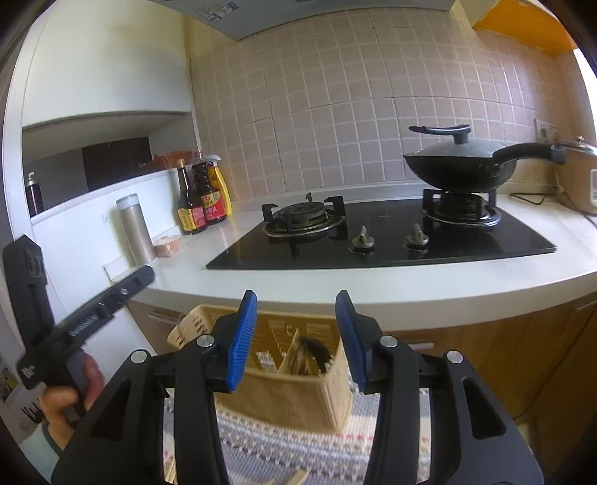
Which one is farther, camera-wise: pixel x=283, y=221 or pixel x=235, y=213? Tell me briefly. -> Probably pixel x=235, y=213.
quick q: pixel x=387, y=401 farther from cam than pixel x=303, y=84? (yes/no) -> No.
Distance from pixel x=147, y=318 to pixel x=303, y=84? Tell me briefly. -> That's roughly 91.0 cm.
